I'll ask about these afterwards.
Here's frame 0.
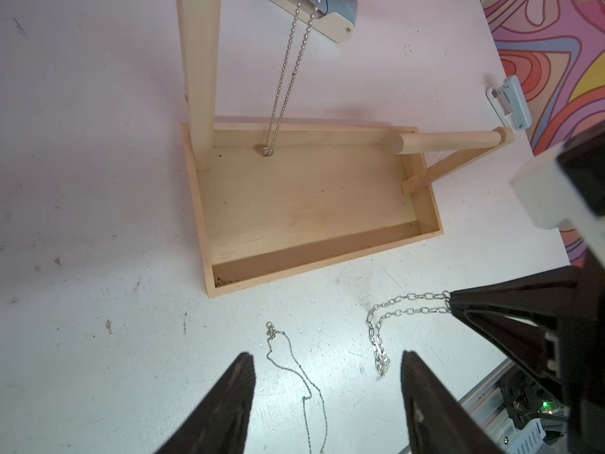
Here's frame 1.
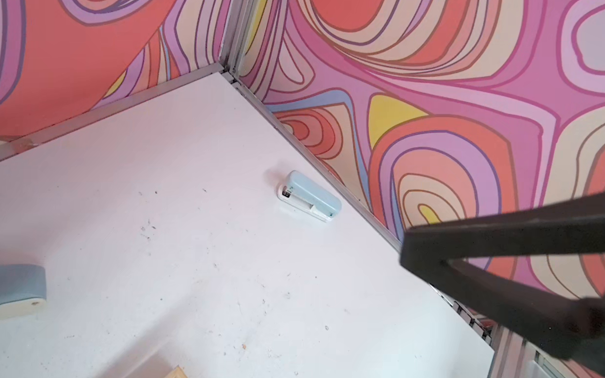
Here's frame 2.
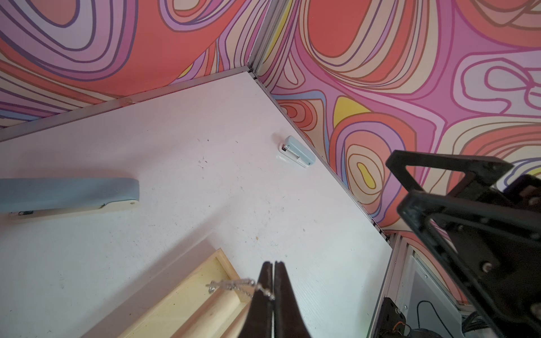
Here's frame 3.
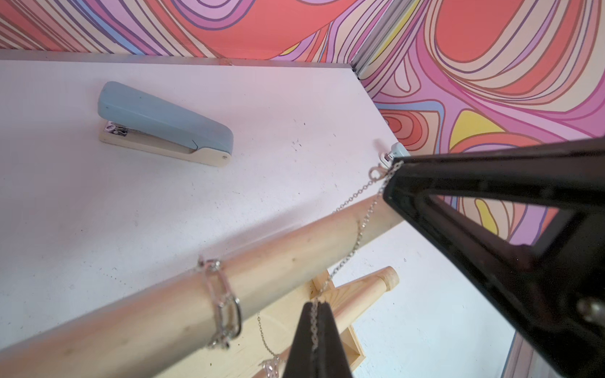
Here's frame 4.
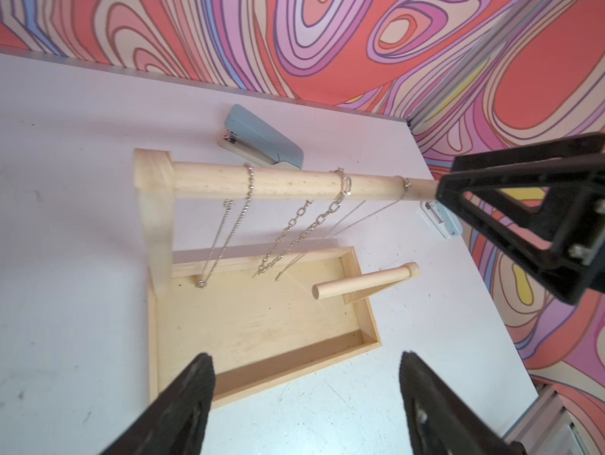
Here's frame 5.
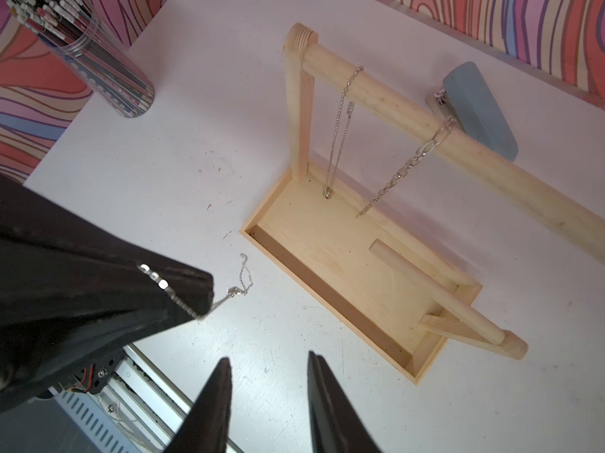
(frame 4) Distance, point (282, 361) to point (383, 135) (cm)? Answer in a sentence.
The straight-line distance between point (282, 361) and point (383, 135) is 59 cm.
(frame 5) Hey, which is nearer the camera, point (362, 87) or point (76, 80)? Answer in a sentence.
Between point (362, 87) and point (76, 80), the lens is nearest to point (362, 87).
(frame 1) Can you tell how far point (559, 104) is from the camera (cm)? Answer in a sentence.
The depth of point (559, 104) is 45 cm.
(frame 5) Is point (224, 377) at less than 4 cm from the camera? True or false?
False
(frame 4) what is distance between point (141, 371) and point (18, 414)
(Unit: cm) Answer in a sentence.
The real-world distance between point (141, 371) and point (18, 414) is approximately 9 cm.
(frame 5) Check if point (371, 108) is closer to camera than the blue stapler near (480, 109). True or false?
True
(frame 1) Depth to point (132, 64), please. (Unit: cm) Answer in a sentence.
Judging by eye, point (132, 64) is 54 cm from the camera.
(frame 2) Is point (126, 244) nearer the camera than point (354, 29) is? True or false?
True
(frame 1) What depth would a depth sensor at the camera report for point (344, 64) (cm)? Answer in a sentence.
Point (344, 64) appears at a camera distance of 59 cm.
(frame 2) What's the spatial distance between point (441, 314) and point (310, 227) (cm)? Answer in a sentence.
Point (310, 227) lies at a distance from point (441, 314) of about 49 cm.
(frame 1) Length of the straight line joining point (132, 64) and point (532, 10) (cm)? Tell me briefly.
Straight-line distance, point (132, 64) to point (532, 10): 56 cm.
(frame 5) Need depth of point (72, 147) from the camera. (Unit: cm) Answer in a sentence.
The z-distance from the camera to point (72, 147) is 43 cm.
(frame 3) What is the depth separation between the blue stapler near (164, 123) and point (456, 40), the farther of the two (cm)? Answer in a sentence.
Measured from the camera, point (456, 40) sits behind the blue stapler near (164, 123) by 23 cm.
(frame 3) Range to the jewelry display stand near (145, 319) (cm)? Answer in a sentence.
The camera is separated from the jewelry display stand near (145, 319) by 6 cm.
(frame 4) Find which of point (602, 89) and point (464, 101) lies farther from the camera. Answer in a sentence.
Given point (602, 89) and point (464, 101), the farther one from the lens is point (464, 101).
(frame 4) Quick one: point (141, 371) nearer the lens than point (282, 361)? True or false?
True
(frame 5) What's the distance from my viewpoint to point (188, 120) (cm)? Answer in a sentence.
The camera's distance to point (188, 120) comes out to 44 cm.
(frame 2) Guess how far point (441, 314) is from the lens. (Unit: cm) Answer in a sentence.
The picture puts point (441, 314) at a depth of 56 cm.
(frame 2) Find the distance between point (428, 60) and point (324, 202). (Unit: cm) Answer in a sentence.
Point (324, 202) lies at a distance from point (428, 60) of about 38 cm.
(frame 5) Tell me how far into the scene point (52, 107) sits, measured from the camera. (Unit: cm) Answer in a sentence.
From where the picture was taken, point (52, 107) is about 44 cm away.
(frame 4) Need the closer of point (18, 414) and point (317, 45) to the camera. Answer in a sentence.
Weighing point (18, 414) against point (317, 45) for camera distance, the nearer is point (18, 414).
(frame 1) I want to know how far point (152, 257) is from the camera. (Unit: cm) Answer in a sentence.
The range from the camera to point (152, 257) is 42 cm.
